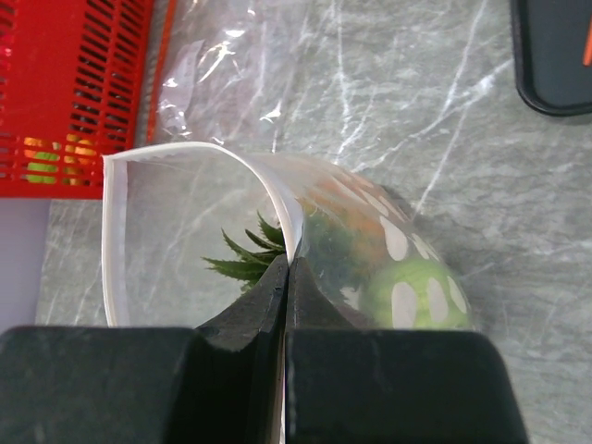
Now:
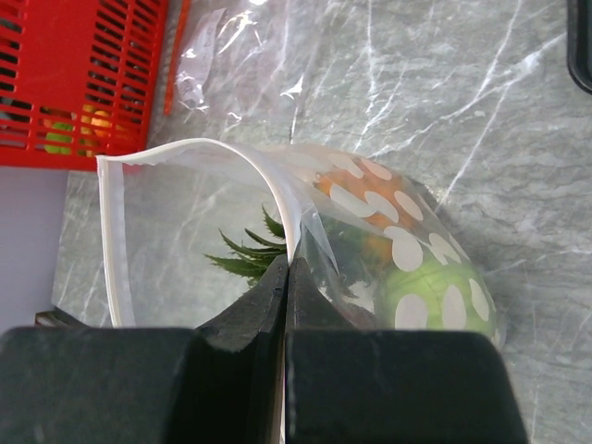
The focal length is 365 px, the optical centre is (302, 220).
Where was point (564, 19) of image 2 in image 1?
[511, 47]
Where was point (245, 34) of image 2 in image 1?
[224, 63]
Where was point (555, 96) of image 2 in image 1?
[509, 114]
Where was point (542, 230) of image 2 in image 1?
[507, 235]
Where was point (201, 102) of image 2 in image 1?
[183, 128]
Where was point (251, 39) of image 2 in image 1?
[230, 68]
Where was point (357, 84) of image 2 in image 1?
[332, 107]
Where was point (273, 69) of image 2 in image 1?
[252, 96]
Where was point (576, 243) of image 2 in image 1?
[537, 245]
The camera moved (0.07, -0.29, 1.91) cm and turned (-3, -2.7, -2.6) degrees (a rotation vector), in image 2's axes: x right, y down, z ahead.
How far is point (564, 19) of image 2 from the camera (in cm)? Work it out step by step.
Match in image 1: (511, 47)
Lens distortion: small
With the camera's turn undone = (511, 47) rotated by (3, 2.7, 2.6) degrees = (549, 28)
Parallax in x = 549 - 564 = -15 px
Pixels from centre = 549 - 302 = 247 px
Depth = (focal length · move right - pixels from centre · move ahead) / parallax = (365 · 0.07 - 247 · 1.91) / (-15) = (25.55 - 471.77) / (-15) = -446.22 / (-15) = 29.7 cm
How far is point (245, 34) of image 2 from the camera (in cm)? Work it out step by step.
Match in image 1: (224, 63)
Lens distortion: small
With the camera's turn undone = (224, 63) rotated by (3, 2.7, 2.6) degrees = (248, 38)
Parallax in y = 38 - 34 = 4 px, too small to triangulate
Depth ≈ 47.6 cm
